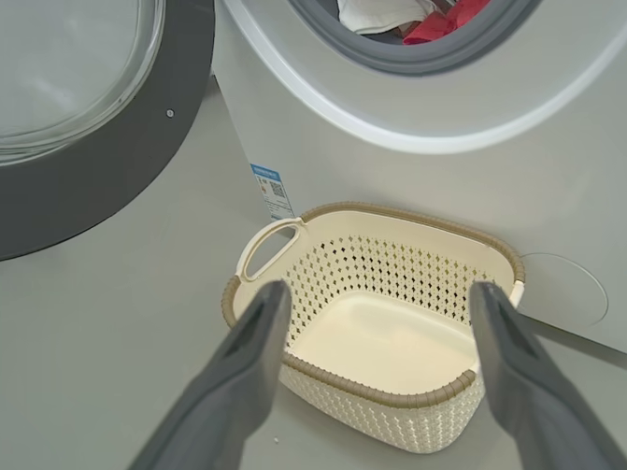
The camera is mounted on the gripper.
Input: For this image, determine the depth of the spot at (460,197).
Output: 47.7 centimetres
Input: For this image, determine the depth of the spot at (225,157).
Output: 108.5 centimetres
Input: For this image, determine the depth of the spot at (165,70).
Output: 50.8 centimetres
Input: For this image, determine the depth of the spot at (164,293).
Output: 74.6 centimetres
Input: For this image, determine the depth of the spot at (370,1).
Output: 48.4 centimetres
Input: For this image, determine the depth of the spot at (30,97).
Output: 44.3 centimetres
